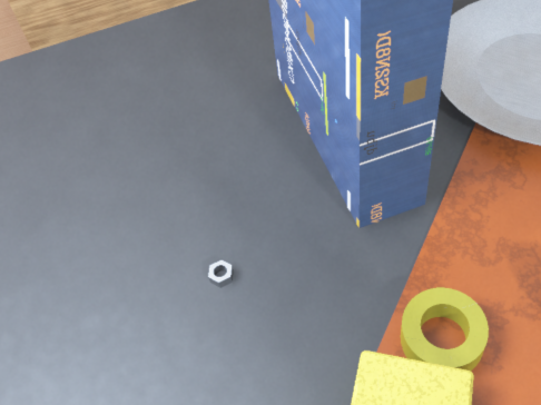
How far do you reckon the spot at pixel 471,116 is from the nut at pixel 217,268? 9.5 in.
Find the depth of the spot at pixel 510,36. 24.1 in.
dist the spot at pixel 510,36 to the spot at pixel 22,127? 18.2 in.
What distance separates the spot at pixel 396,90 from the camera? 15.7 in.
